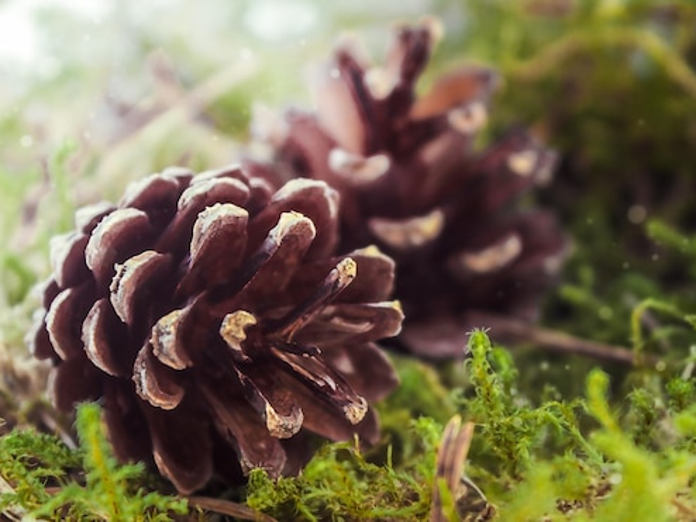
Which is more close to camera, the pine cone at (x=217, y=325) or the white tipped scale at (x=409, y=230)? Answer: The pine cone.
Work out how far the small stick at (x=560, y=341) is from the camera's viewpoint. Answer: ~20.2 centimeters.
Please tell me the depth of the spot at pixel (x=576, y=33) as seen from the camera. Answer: ~23.6 centimeters.
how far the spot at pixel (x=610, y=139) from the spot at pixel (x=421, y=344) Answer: ~6.3 centimeters.
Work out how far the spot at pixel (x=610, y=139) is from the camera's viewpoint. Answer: ~23.7 centimeters.
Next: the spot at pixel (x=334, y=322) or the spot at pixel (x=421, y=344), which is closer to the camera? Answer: The spot at pixel (x=334, y=322).
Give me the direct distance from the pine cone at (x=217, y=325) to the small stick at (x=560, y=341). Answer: ~6.0 centimeters.
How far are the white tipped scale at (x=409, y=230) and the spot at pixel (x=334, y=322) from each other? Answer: ~2.9 centimeters.
